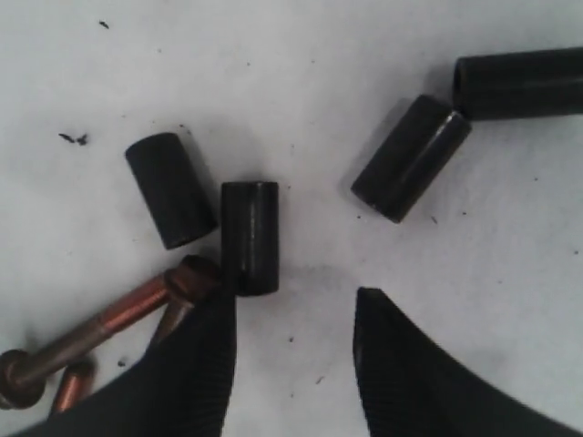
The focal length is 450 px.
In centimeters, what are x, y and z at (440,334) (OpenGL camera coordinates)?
(4.8, -4.4, -14.6)

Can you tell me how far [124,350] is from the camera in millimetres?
168

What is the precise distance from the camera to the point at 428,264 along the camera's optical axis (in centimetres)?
14.6

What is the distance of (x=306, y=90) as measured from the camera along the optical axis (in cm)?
15.3

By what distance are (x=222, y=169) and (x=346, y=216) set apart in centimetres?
4.7

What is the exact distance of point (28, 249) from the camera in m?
0.175

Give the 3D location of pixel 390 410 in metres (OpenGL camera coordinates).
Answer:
(0.019, -0.040, -0.086)

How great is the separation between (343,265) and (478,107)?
0.210 feet

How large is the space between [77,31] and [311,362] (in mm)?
148

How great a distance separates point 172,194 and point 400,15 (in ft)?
0.306

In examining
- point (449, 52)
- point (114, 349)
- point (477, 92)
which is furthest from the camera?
point (114, 349)

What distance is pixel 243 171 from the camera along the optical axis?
0.158 meters

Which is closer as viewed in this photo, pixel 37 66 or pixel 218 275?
pixel 218 275

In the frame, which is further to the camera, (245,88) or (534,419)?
(245,88)

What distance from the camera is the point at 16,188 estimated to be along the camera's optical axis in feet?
0.576

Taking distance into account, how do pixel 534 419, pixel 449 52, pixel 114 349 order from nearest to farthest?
pixel 534 419, pixel 449 52, pixel 114 349

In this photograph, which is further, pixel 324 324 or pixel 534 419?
pixel 324 324

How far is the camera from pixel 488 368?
14.3 cm

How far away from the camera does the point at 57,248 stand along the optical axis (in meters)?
0.173

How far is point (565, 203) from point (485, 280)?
33 mm

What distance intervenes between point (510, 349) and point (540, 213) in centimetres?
4.3

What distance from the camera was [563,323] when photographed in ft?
0.455

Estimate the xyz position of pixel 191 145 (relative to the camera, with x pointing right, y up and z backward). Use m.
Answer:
(-0.036, 0.019, -0.161)
